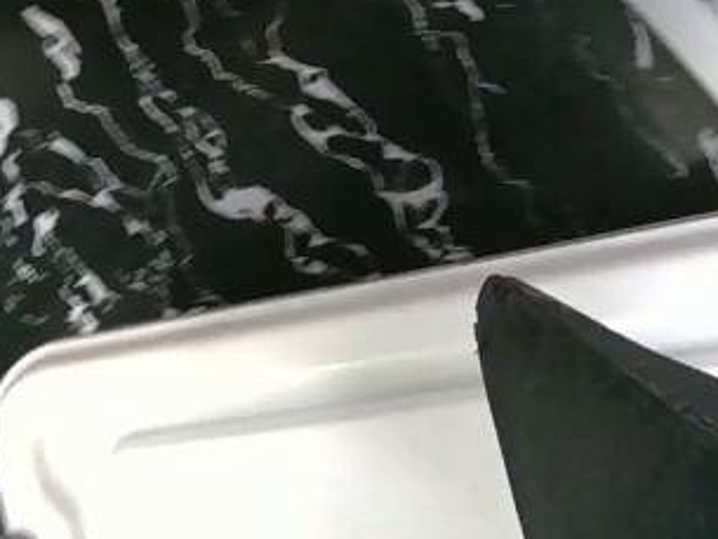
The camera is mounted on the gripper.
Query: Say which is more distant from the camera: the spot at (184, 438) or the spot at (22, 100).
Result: spot at (22, 100)
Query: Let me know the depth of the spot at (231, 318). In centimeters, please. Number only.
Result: 25.8
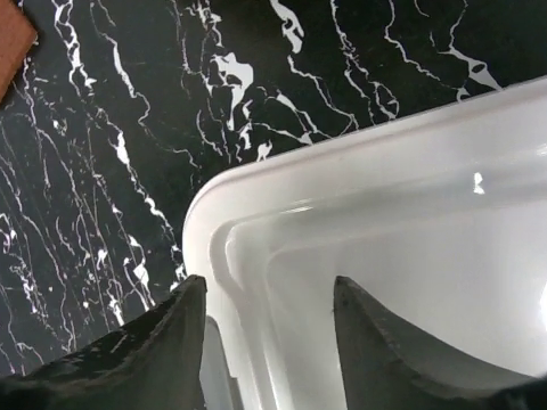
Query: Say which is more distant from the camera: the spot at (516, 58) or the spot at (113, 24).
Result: spot at (113, 24)
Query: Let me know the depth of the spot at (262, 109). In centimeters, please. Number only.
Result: 33.2
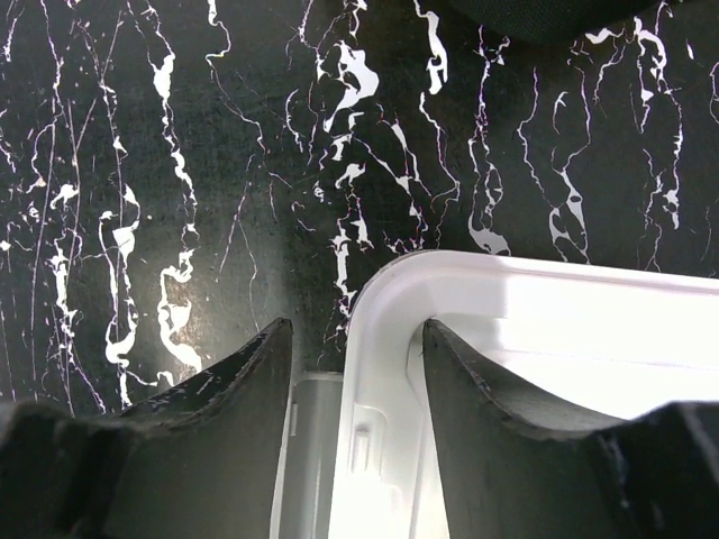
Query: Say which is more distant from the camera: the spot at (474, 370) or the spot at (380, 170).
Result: spot at (380, 170)
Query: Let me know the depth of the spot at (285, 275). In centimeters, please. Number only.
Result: 29.7
